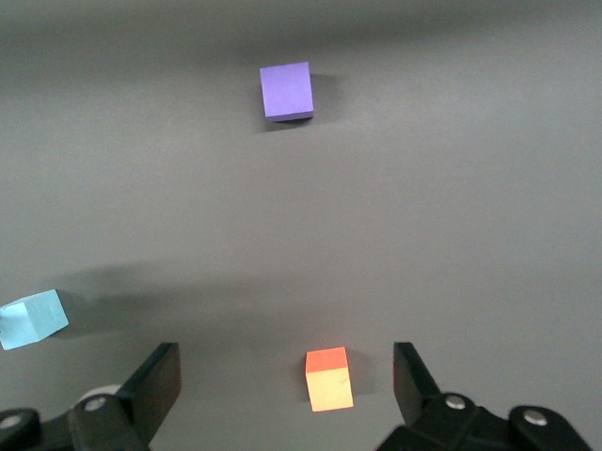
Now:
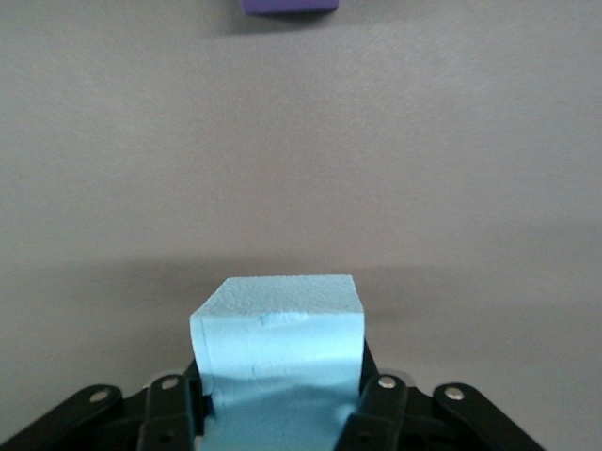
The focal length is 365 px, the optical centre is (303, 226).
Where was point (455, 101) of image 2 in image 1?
[370, 155]
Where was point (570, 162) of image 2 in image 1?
[429, 179]
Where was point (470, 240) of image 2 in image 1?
[384, 219]
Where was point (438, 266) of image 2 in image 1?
[369, 233]
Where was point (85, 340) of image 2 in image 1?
[201, 278]
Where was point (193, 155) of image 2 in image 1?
[249, 187]
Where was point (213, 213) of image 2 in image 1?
[260, 213]
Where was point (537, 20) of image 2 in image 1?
[405, 116]
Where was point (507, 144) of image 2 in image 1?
[397, 173]
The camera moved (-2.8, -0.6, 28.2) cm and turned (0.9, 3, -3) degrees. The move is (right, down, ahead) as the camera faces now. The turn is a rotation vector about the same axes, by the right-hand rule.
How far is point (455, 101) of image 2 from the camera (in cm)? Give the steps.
Same point in image 1: (370, 155)
Lens distortion: small
Corrected for the turn = (370, 155) rotated by (-0.9, -3, 3) degrees = (354, 165)
Shift in x = 354 − 455 = -101 px
Pixels from centre = 354 − 303 = 51 px
Depth = (focal length × move right − pixels from centre × move ahead) ÷ shift = (365 × (-2.8) − 51 × 28.2) ÷ (-101) = (-1022 − 1438.2) ÷ (-101) = -2460.2 ÷ (-101) = 24.4 cm
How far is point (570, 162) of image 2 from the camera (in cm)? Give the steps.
Same point in image 1: (429, 179)
Lens distortion: small
Corrected for the turn = (429, 179) rotated by (-0.9, -3, 3) degrees = (410, 192)
Shift in x = 410 − 570 = -160 px
Pixels from centre = 410 − 303 = 107 px
Depth = (focal length × move right − pixels from centre × move ahead) ÷ shift = (365 × (-2.8) − 107 × 28.2) ÷ (-160) = (-1022 − 3017.4) ÷ (-160) = -4039.4 ÷ (-160) = 25.2 cm
